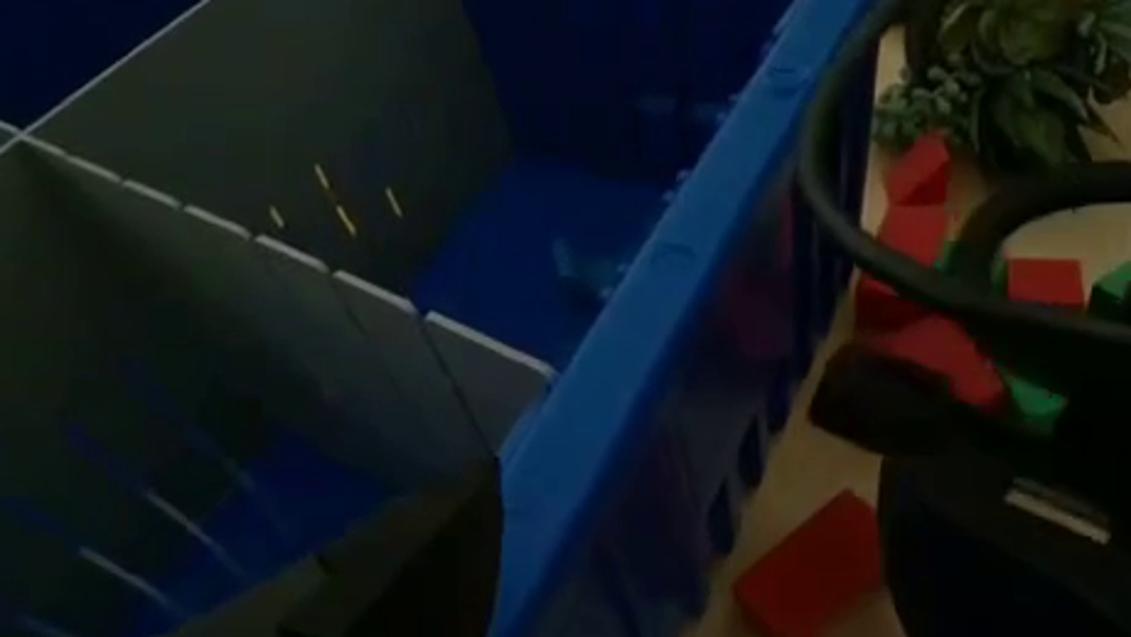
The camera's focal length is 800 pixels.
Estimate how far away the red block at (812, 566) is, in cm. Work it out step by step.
Physical size ~ 3.3 cm
Edge pixels: (788, 538), (850, 612)
Size in the image = sqrt((850 - 788)**2 + (612 - 538)**2) = 97 px
Distance from the camera = focal length * physical size / size in the image = 800 * 3.3 / 97 = 27.2 cm
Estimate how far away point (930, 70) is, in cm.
43.0
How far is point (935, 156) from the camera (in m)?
0.423
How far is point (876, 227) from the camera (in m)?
0.430
